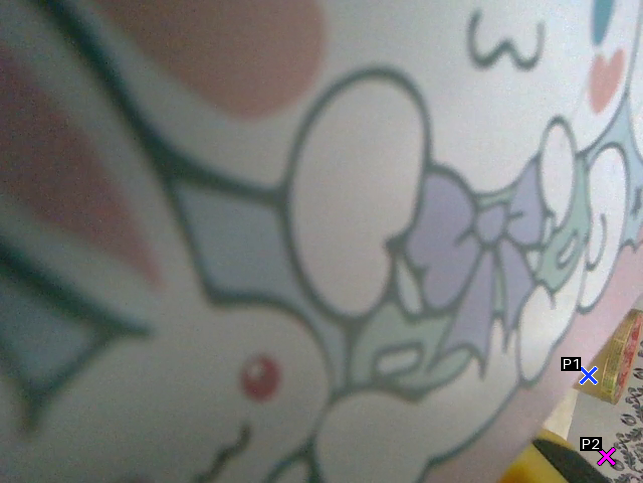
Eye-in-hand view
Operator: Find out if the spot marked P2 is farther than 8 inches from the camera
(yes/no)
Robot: Yes.
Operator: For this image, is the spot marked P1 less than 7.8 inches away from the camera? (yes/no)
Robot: No.
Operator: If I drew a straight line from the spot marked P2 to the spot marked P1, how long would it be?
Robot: 8.0 inches.
